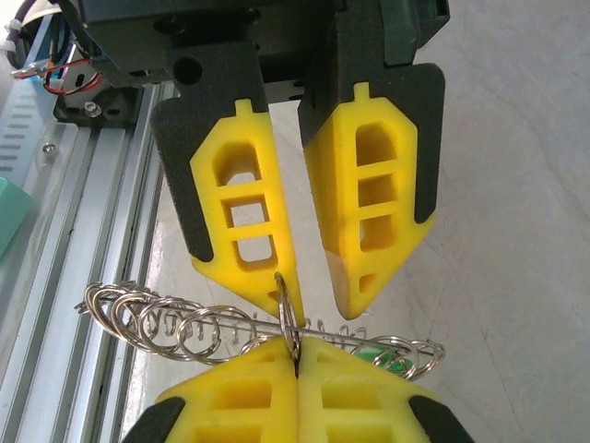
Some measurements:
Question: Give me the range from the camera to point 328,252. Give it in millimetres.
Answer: 117

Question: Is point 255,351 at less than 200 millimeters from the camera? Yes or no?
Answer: yes

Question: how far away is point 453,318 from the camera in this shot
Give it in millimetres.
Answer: 272

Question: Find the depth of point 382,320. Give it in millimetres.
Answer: 268

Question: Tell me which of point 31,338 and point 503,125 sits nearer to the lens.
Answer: point 31,338

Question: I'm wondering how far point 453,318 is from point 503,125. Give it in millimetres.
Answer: 206

